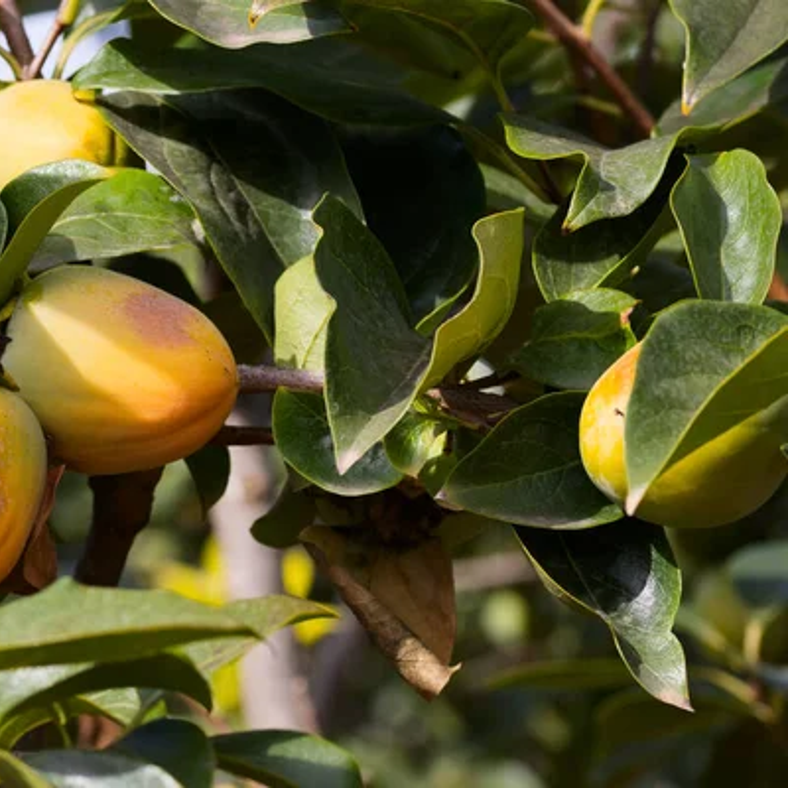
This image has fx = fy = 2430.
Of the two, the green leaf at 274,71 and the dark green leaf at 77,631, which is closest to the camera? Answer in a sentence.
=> Between the dark green leaf at 77,631 and the green leaf at 274,71, the nearer to the camera turns out to be the dark green leaf.
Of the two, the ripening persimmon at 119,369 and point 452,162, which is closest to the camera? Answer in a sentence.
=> Between point 452,162 and the ripening persimmon at 119,369, the nearer to the camera turns out to be the ripening persimmon at 119,369.
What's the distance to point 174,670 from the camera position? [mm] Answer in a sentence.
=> Point 174,670 has a depth from the camera of 645 millimeters.
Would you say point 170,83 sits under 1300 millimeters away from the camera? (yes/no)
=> Yes
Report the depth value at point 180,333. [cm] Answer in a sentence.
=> Point 180,333 is at a depth of 72.6 centimeters.
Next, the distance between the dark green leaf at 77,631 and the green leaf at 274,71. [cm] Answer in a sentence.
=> The dark green leaf at 77,631 and the green leaf at 274,71 sit about 28.8 centimeters from each other.
